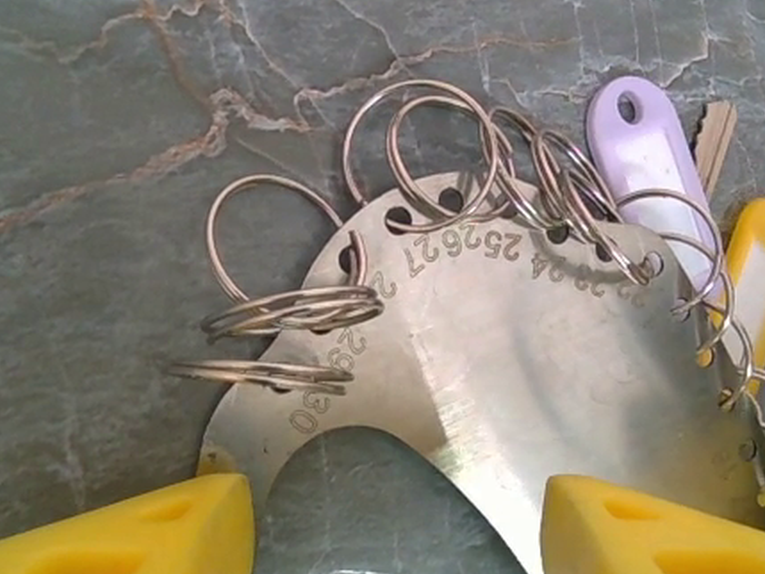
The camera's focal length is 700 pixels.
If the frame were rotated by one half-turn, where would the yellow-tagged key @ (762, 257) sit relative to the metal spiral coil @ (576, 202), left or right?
left
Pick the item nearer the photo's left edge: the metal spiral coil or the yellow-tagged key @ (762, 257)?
the metal spiral coil
